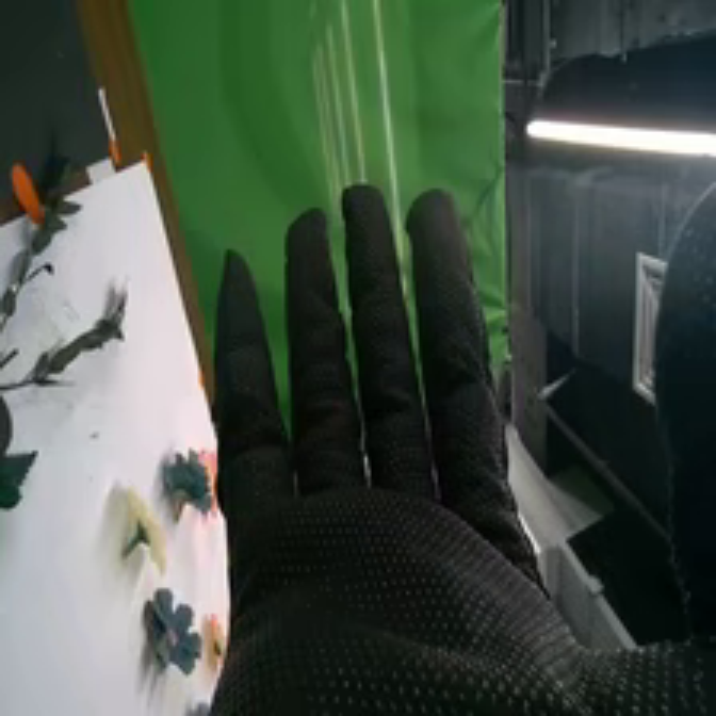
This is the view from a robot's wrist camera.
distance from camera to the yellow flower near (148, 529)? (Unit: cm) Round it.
about 29cm

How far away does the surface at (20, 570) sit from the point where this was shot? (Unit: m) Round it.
about 0.18m

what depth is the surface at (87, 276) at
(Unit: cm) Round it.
about 27cm

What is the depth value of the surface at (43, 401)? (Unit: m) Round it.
about 0.21m

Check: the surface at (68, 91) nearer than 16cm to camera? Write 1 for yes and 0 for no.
0

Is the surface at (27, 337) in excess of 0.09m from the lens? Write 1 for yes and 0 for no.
1

